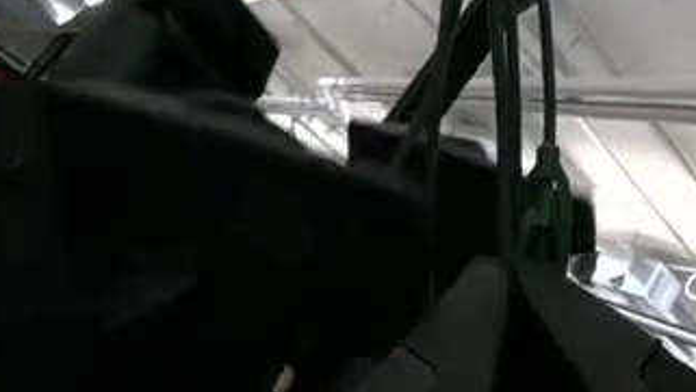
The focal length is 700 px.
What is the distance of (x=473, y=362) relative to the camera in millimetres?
71

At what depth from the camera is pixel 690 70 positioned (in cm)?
266.4

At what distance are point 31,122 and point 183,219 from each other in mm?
32

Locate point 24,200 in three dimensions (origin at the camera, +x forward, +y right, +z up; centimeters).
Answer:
(12.7, -5.4, -0.1)

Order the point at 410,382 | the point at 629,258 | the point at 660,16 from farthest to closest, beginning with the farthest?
the point at 629,258
the point at 660,16
the point at 410,382

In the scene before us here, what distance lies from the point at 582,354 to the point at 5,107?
106 mm

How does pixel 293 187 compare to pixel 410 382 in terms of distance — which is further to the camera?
pixel 293 187

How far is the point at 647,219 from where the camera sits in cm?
414.2

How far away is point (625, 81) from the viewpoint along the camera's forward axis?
295.3 centimetres

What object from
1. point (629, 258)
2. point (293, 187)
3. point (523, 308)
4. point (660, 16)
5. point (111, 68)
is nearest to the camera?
point (523, 308)

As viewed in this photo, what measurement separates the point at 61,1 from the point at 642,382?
608.5cm

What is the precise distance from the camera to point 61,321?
12.5 centimetres

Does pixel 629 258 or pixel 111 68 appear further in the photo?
pixel 629 258

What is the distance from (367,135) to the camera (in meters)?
0.178

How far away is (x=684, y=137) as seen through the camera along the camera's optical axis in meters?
3.231

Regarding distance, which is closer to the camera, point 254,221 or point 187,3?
point 254,221

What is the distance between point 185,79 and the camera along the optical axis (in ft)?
0.830

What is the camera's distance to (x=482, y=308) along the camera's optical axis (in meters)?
0.084

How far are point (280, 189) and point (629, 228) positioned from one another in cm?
465.9

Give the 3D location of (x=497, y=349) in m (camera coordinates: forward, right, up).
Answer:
(0.074, 0.016, -0.016)

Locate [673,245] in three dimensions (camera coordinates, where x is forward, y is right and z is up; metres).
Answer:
(4.238, 2.066, -0.321)

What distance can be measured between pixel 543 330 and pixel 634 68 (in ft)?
10.181
